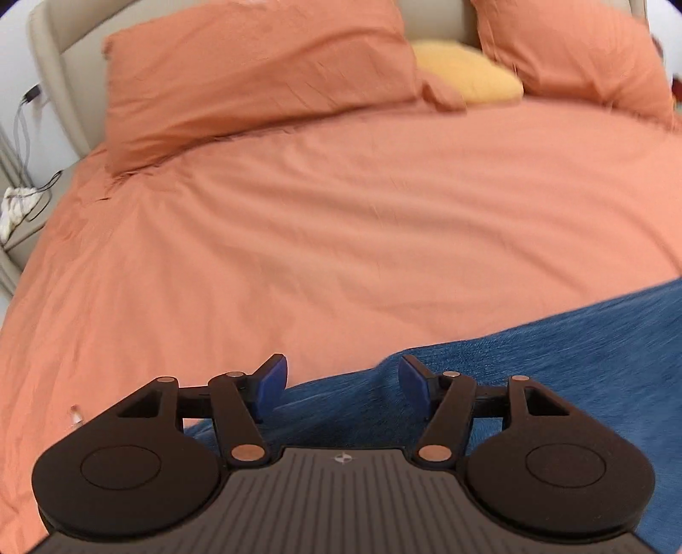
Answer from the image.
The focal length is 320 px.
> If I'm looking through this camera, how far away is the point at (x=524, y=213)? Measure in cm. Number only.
28.8
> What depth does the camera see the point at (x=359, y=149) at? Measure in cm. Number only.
39.6
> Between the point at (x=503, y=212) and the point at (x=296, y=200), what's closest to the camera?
point at (x=503, y=212)
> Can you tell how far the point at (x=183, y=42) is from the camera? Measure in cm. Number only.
43.5
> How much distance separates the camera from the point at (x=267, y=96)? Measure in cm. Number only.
45.0
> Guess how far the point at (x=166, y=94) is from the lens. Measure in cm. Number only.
45.8
